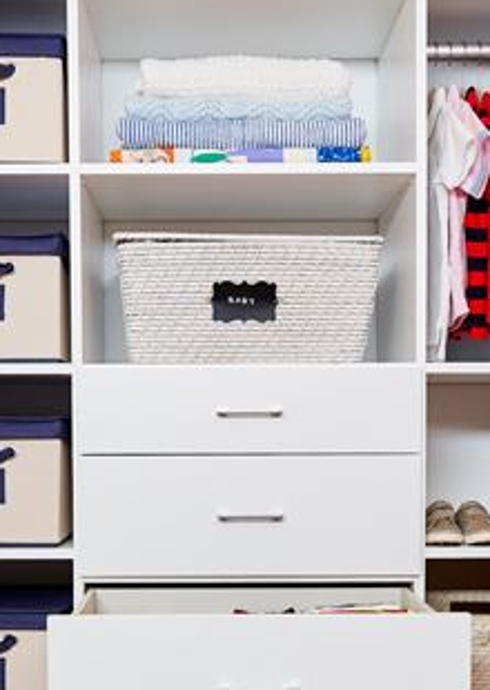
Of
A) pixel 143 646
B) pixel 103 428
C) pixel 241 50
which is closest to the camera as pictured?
pixel 143 646

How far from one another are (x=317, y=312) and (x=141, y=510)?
0.48 m

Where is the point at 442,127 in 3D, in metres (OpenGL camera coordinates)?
(0.37, 0.41, -1.79)

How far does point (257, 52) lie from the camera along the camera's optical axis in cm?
203

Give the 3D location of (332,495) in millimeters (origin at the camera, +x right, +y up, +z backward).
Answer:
(158, -271, -1619)

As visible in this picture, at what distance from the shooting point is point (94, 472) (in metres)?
1.61

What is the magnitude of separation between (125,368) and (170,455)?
0.57ft

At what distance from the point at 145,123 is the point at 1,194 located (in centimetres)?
35

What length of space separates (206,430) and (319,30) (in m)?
0.88

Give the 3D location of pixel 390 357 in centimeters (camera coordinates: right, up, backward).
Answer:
(30, -3, -189)

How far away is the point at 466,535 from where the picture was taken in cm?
170

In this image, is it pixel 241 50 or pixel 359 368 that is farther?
pixel 241 50

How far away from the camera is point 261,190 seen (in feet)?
5.88

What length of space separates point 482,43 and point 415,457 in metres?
0.92

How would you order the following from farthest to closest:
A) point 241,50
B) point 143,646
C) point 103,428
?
point 241,50 > point 103,428 > point 143,646

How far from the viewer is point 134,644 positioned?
4.40ft

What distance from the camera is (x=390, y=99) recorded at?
1.94 metres

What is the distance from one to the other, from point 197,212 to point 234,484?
0.62 metres

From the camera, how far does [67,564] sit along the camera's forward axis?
2.02 meters

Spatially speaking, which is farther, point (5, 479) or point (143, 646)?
point (5, 479)

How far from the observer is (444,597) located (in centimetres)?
178

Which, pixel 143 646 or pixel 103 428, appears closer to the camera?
pixel 143 646

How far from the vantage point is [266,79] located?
5.74ft
